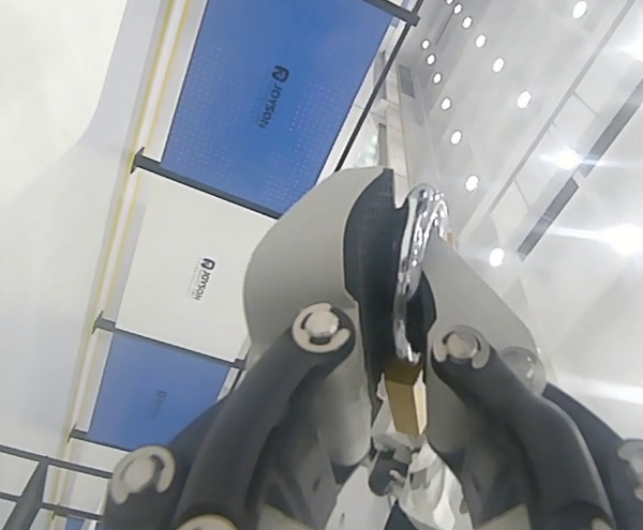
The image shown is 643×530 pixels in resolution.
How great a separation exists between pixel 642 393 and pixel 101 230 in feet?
13.586

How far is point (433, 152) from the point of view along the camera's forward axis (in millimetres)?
9068

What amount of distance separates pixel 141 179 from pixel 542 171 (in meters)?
5.285

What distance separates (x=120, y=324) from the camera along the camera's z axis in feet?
14.050

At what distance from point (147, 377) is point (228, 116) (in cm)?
251.3

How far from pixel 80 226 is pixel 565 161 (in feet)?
18.408

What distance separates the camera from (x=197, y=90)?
3.042 m

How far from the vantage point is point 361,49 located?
9.149ft

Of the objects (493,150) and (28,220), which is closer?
(28,220)

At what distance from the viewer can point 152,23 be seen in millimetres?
2633

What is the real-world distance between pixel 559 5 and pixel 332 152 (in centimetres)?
573.4

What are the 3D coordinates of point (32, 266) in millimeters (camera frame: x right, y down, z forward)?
(-1248, 0, 2430)

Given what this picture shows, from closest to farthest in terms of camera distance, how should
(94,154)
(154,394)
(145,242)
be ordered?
(94,154) < (145,242) < (154,394)

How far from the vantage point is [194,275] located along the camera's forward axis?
391.1 centimetres

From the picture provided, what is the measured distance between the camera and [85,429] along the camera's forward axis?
511.9 centimetres

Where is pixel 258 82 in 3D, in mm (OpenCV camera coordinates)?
(-364, -1052, 2976)

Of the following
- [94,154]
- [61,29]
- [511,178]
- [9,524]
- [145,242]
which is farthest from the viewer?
[511,178]

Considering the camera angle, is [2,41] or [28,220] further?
[28,220]

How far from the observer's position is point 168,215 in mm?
3602

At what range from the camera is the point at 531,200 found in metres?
6.836

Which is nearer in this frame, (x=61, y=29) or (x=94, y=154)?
(x=61, y=29)

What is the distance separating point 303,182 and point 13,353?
177.0cm

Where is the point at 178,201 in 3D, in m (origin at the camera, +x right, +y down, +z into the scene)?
(-0.931, -0.421, 3.530)
